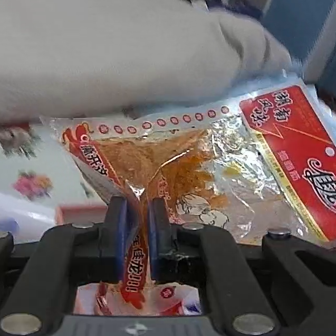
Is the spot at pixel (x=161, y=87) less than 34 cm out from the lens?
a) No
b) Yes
a)
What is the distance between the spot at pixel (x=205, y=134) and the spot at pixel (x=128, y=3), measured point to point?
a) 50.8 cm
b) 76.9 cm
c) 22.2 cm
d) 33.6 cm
b)
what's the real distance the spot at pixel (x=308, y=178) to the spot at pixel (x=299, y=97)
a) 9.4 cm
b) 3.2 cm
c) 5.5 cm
c)
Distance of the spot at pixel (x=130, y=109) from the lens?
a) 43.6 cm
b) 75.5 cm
b)
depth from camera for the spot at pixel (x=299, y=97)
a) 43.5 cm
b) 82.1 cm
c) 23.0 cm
c)
